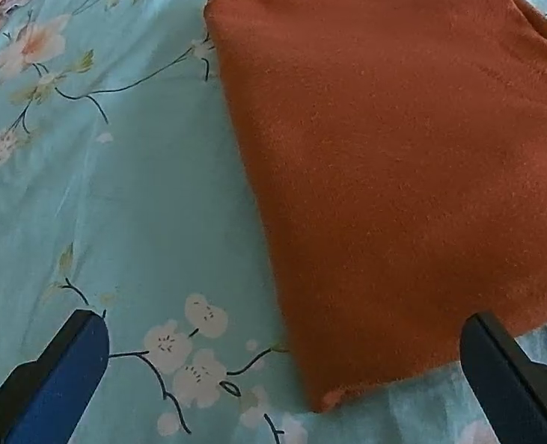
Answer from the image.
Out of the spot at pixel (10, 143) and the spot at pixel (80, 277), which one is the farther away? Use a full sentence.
Between the spot at pixel (10, 143) and the spot at pixel (80, 277), the greater distance from the camera belongs to the spot at pixel (10, 143).
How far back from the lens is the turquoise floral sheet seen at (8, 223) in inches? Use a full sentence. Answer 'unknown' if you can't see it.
The turquoise floral sheet seen at (8, 223) has a depth from the camera of 11.0 inches.
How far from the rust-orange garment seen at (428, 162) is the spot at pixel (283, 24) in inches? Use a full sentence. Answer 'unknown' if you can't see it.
The distance separating the spot at pixel (283, 24) and the rust-orange garment seen at (428, 162) is roughly 6.4 inches.
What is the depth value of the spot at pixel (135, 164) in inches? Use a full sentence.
Relative to the camera, the spot at pixel (135, 164) sits at a depth of 11.5 inches.
